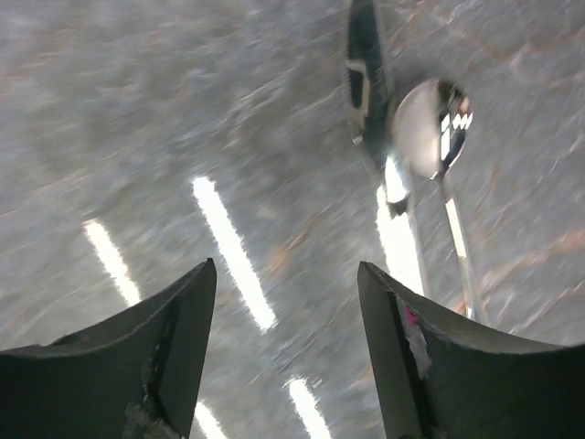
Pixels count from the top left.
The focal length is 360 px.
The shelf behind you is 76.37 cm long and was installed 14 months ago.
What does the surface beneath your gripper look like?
It is a shiny grey surface with a marble-like pattern and bright light reflections.
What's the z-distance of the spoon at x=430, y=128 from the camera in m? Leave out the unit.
0.177
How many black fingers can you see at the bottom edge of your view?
Two black fingers are visible.
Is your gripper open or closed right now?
My gripper is open.
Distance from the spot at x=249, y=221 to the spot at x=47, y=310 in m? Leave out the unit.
0.158
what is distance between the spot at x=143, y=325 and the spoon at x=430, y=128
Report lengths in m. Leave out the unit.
0.157
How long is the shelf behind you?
76.37 cm
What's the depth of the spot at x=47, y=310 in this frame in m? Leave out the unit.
0.241
